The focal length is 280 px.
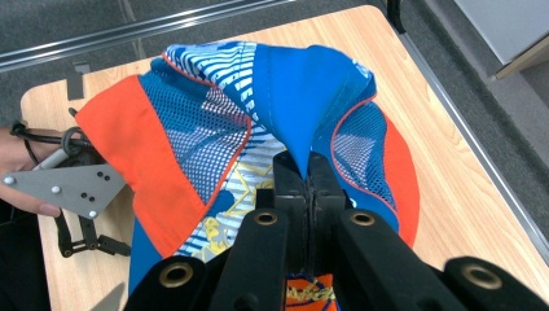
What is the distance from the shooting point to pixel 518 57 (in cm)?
116.2

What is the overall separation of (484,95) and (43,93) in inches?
60.13

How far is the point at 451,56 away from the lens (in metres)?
1.30

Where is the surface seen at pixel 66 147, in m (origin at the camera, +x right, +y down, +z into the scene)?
(-0.184, -0.007, 0.248)

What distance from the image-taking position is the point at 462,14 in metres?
1.29

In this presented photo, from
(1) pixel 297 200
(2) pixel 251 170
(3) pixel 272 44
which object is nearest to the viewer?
(1) pixel 297 200

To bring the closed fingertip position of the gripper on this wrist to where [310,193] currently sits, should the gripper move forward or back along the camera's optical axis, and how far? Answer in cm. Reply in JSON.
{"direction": "back", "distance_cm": 2.9}

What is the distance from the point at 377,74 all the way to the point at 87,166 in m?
0.43

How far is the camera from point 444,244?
0.38 metres

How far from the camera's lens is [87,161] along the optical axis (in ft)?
0.84

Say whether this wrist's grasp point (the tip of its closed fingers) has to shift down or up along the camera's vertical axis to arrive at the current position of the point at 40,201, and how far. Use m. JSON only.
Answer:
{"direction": "down", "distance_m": 0.036}

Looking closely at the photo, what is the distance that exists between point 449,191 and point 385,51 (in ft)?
0.83

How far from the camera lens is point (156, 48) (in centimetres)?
116.8

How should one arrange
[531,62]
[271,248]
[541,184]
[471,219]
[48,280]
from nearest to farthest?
[271,248]
[48,280]
[471,219]
[541,184]
[531,62]

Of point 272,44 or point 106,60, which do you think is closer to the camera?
point 272,44

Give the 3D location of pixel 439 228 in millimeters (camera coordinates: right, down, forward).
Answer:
(228, 101, 386)

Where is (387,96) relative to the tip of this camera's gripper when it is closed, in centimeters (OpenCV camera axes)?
(17.5, -10.1, 34.1)

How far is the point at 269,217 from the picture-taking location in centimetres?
7.3

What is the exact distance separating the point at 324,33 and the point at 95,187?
16.46 inches

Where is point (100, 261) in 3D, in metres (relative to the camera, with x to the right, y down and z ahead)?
(-0.207, 0.126, 0.333)

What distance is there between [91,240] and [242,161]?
10.24 inches

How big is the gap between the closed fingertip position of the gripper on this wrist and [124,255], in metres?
0.30

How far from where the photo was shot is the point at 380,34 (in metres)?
0.50

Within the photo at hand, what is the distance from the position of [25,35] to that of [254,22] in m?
0.91

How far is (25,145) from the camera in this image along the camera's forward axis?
10.41 inches

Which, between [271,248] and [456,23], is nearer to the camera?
[271,248]

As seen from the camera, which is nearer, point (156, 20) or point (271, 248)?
point (271, 248)
